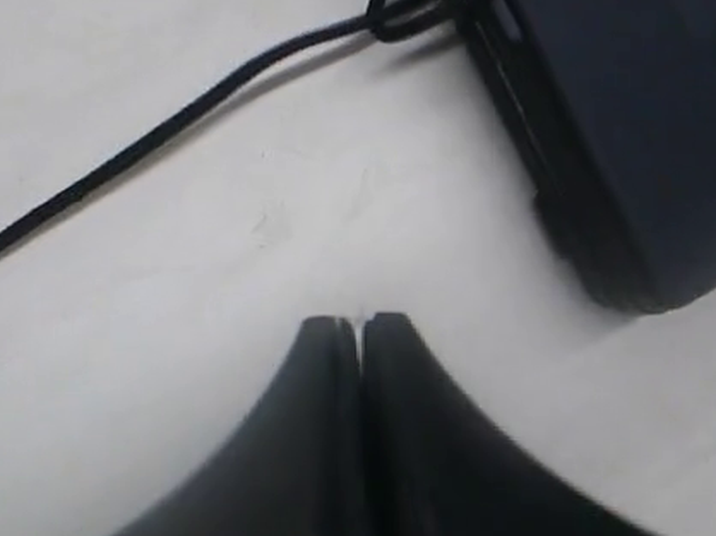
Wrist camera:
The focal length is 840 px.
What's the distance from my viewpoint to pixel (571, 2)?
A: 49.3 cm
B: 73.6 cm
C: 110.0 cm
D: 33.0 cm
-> D
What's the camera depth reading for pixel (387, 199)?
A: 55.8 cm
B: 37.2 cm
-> B
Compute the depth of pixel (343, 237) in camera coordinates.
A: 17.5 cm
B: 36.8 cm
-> B
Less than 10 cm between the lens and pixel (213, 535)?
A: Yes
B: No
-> A
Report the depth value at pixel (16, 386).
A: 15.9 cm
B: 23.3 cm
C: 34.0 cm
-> C
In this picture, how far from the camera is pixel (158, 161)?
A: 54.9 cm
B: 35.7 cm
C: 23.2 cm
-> B
